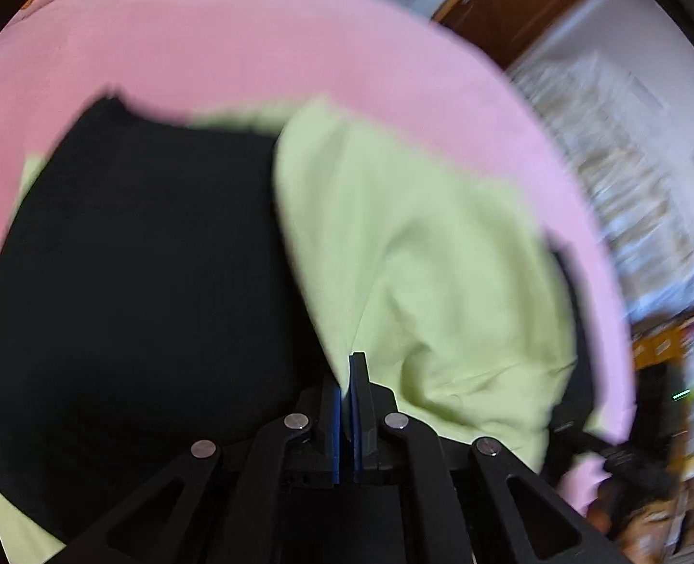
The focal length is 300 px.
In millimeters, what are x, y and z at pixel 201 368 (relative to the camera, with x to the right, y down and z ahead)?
(-59, 35, 106)

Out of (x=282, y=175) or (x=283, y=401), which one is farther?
(x=282, y=175)

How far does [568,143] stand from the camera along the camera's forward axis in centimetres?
101.6

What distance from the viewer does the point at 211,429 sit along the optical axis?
99 mm

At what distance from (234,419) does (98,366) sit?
0.205 feet

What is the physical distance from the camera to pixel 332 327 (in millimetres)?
112

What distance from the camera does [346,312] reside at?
0.392ft

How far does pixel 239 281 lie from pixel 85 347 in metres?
0.078

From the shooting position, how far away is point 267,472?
0.180ft

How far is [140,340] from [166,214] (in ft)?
0.200

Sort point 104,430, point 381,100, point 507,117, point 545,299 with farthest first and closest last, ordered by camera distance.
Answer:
point 507,117 → point 381,100 → point 545,299 → point 104,430

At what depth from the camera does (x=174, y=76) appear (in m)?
0.183

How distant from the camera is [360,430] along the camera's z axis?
0.075 meters

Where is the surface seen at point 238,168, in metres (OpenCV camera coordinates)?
(-0.058, -0.062, 0.146)

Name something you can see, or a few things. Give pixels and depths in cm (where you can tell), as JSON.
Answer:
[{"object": "light green garment", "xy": [435, 275]}, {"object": "black board", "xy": [137, 289], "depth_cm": 10.4}, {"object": "pink bed", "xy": [194, 48]}, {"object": "wooden door", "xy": [517, 5]}]

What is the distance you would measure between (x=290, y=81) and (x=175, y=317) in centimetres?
24.4

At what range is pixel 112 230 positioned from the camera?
0.106 meters

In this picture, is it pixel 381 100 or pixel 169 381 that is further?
pixel 381 100
